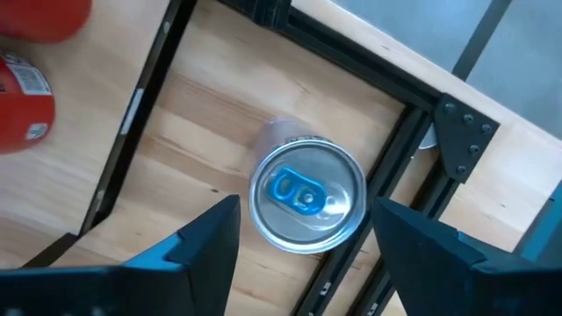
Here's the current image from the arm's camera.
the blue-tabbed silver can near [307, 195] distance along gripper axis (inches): 0.6
